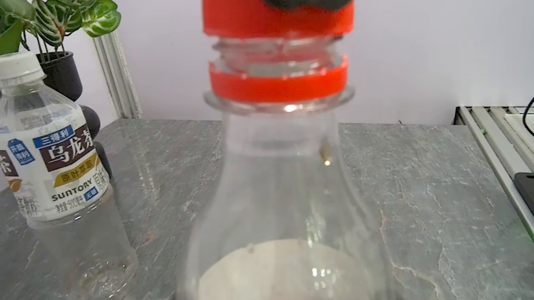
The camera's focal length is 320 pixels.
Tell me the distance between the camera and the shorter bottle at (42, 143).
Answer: 22.8 cm
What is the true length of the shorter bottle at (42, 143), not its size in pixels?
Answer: 21.4 cm
